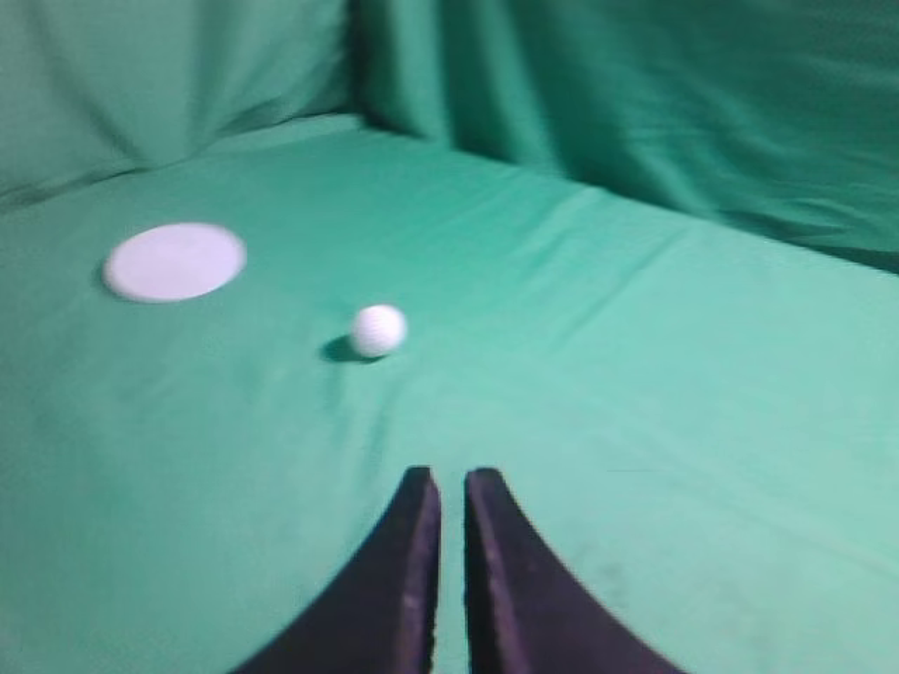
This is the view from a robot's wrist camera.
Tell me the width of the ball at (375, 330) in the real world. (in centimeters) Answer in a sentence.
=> The real width of the ball at (375, 330) is roughly 4 centimeters.
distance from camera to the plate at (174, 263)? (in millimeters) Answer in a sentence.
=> Along the camera's viewing axis, the plate at (174, 263) is 674 millimeters out.
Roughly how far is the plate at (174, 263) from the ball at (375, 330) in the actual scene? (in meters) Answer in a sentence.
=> The straight-line distance between the plate at (174, 263) and the ball at (375, 330) is 0.26 meters.
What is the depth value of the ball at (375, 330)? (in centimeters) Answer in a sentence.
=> Seen from the camera, the ball at (375, 330) lies at a depth of 54 centimeters.
